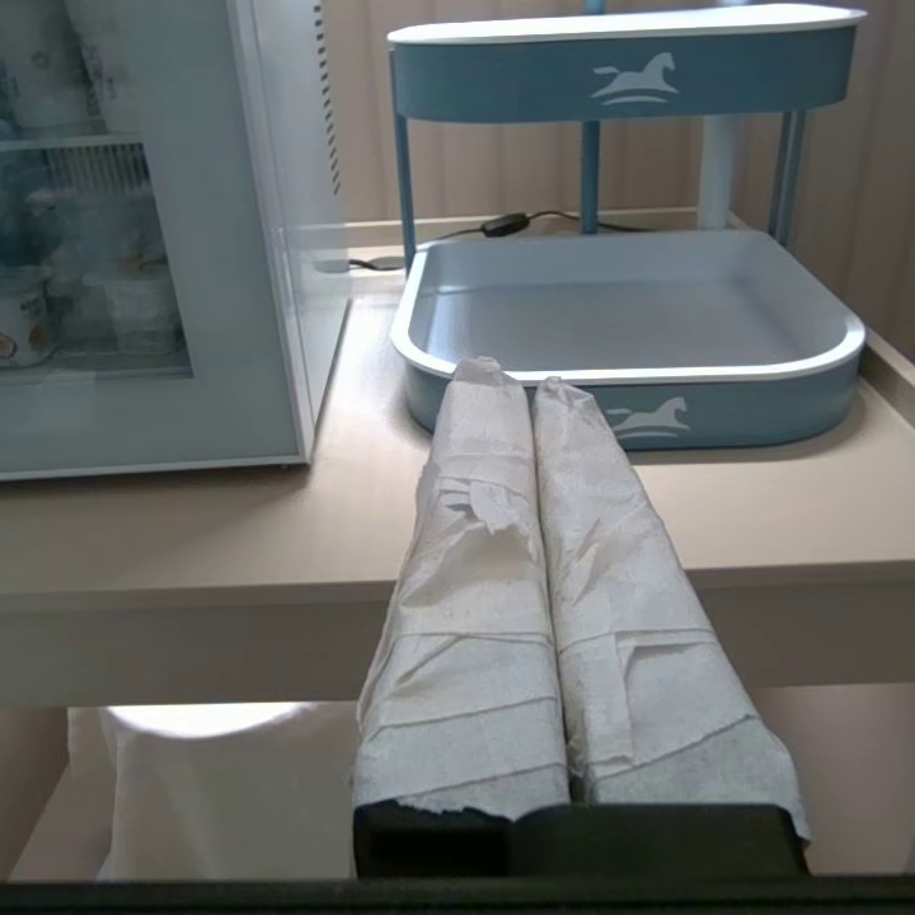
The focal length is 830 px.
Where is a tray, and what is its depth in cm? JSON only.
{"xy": [681, 322], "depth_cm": 75.0}
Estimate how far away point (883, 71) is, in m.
0.95
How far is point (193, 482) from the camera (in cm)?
55.6
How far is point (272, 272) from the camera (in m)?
0.48
